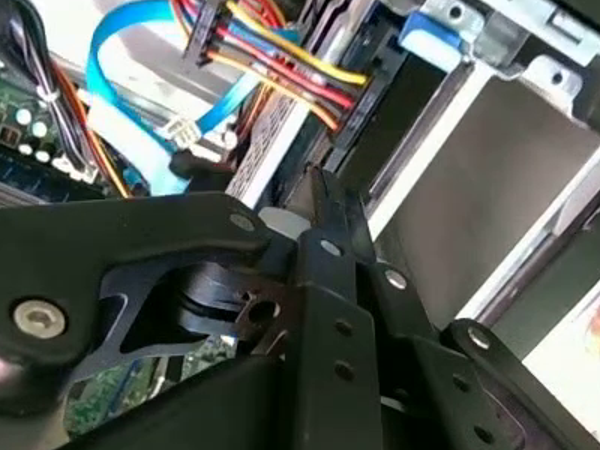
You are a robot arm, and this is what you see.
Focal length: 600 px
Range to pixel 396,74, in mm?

172

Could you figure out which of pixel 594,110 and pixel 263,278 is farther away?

pixel 594,110

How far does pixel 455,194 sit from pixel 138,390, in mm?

211

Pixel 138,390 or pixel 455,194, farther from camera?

pixel 138,390

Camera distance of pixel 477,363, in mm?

112

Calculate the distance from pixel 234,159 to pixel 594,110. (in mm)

147

